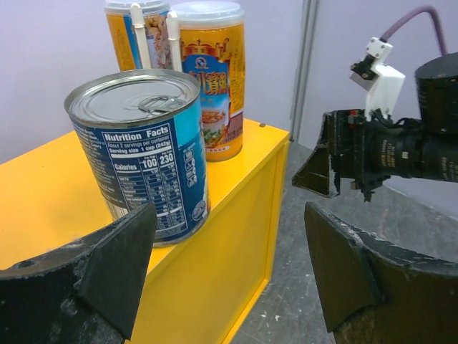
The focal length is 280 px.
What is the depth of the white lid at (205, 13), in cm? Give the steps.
Real span: about 5.6 cm
Endpoints: (176, 13), (243, 13)
Apparent span = 243 - 176 = 67 px
Depth = focal length * real span / apparent span = 280 * 5.6 / 67 = 23.4 cm
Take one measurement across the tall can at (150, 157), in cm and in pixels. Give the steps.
Real span: about 7.5 cm
Endpoints: (89, 163), (204, 152)
Apparent span = sqrt((204 - 89)^2 + (163 - 152)^2) = 116 px
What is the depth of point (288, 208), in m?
0.73
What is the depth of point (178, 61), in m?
0.24
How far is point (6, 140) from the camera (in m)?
0.42
